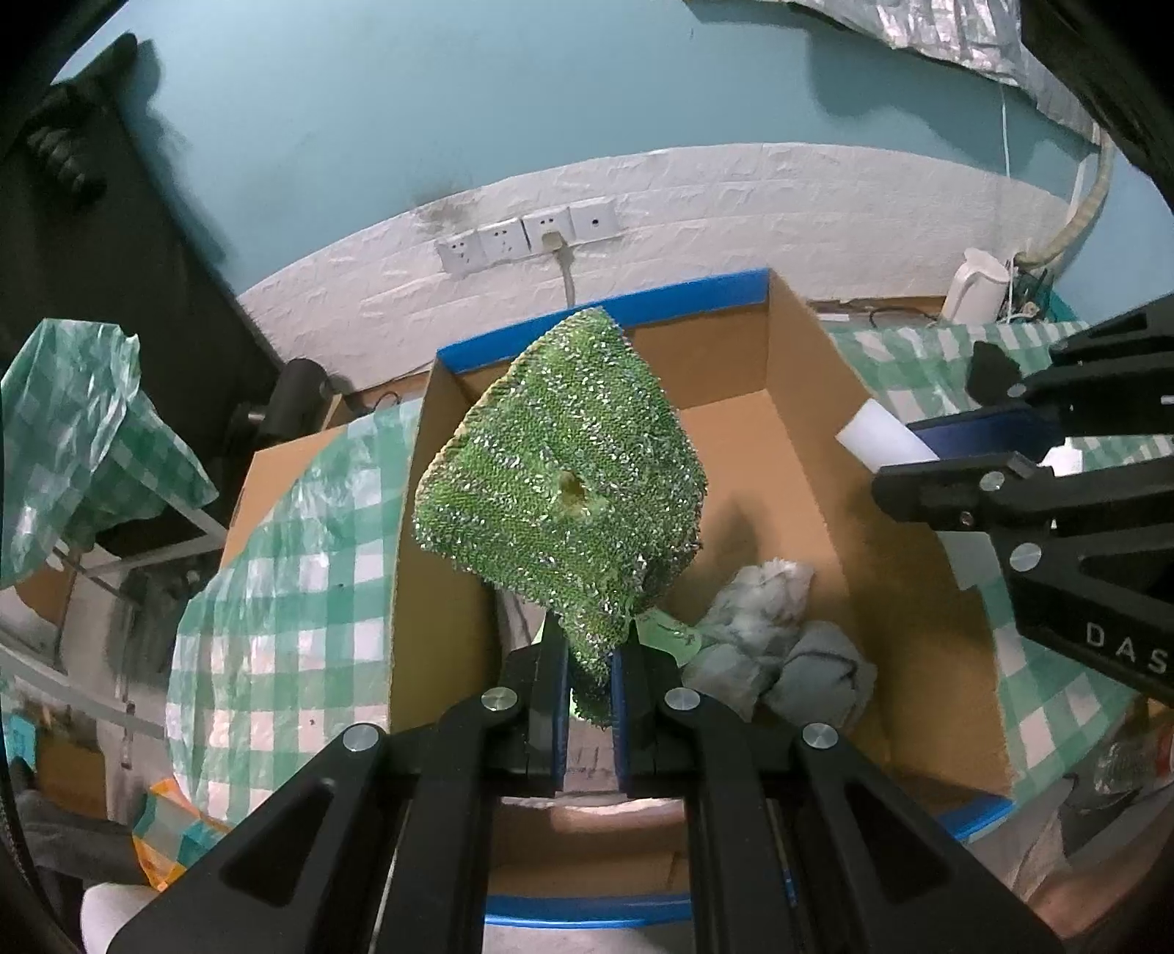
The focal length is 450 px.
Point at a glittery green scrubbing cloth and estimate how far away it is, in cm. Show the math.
Pixel: (569, 488)
Edges: (504, 587), (659, 382)
Size in pixels = √((659 − 504)² + (587 − 382)²) = 257 px
Actual size ≈ 6.2 cm
Distance from the camera = focal length × actual size / size in pixels = 450 × 6.2 / 257 = 10.9 cm
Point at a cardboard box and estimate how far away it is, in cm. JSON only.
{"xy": [760, 385], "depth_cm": 32.1}
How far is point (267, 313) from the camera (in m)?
0.772
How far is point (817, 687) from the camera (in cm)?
17.3
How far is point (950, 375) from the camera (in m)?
0.303
